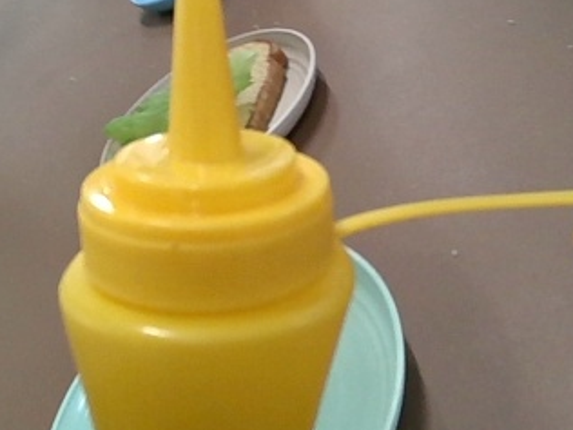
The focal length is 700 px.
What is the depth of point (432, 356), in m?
0.32
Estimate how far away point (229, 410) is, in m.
0.09
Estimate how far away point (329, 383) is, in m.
0.33
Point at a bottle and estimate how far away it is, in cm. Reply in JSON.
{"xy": [209, 312], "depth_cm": 9.1}
